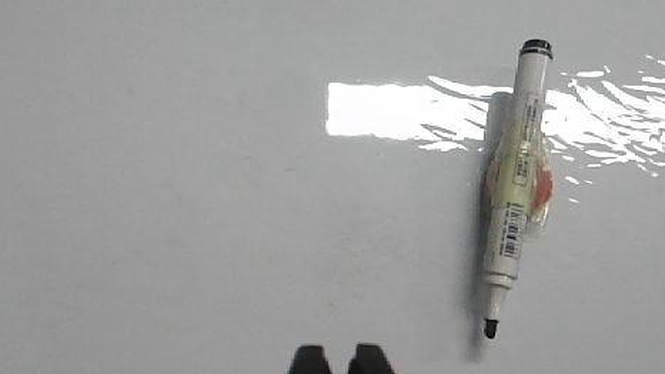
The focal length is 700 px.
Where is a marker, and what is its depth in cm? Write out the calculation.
Position in the image: (510, 174)
Endpoints: (490, 337), (529, 40)
Apparent size = sqrt((529 - 490)^2 + (337 - 40)^2) = 300 px
Real size ≈ 13.6 cm
Distance = focal length * real size / apparent size = 700 * 13.6 / 300 = 31.7 cm
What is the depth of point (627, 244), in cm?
32.7
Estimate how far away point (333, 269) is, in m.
0.308
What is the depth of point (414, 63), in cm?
34.9
